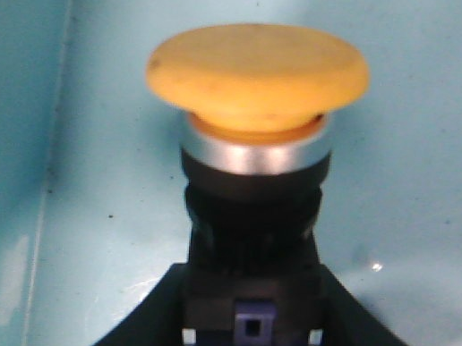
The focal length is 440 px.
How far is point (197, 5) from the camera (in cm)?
14.8
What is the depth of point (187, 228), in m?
0.163
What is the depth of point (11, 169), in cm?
14.8
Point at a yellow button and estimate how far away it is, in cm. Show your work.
Position in the image: (258, 120)
Edge pixels: (147, 80), (368, 80)
Span in the image = 368 - 147 = 221 px
Actual span ≈ 4.3 cm
Distance = focal length * actual span / span in the image = 440 * 4.3 / 221 = 8.6 cm
